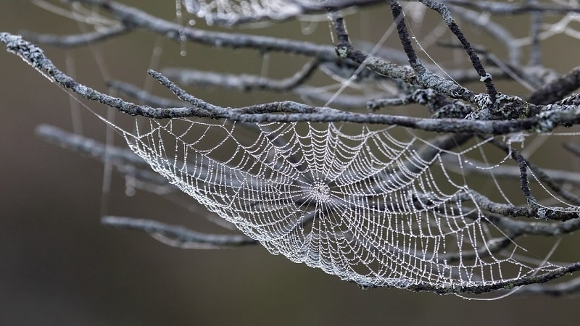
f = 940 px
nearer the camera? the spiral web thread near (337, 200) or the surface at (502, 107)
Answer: The surface at (502, 107).
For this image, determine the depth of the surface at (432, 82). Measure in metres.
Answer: 0.373 m.
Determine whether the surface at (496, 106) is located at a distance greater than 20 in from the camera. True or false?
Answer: False.
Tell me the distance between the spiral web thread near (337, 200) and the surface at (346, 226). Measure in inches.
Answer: 1.0 in.
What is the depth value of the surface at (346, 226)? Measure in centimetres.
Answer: 51.5 cm.
